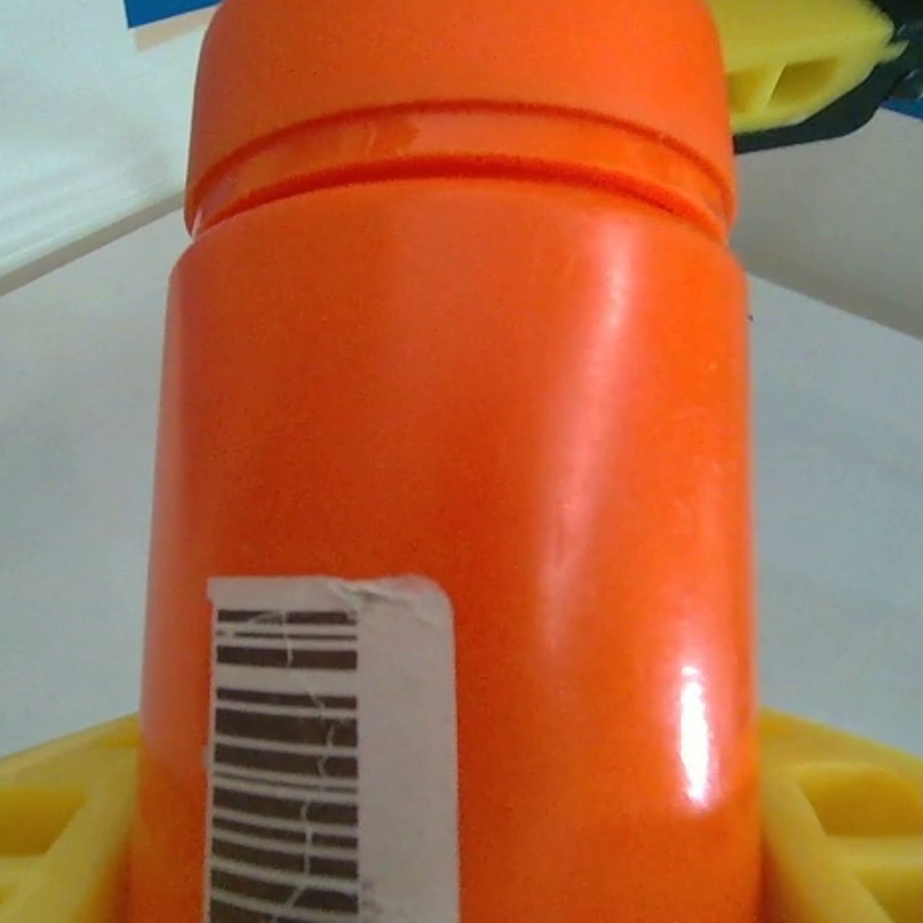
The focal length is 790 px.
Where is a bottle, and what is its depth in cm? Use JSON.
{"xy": [456, 462], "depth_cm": 5.3}
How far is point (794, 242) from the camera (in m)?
0.643
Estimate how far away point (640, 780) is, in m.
0.053
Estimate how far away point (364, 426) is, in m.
0.053
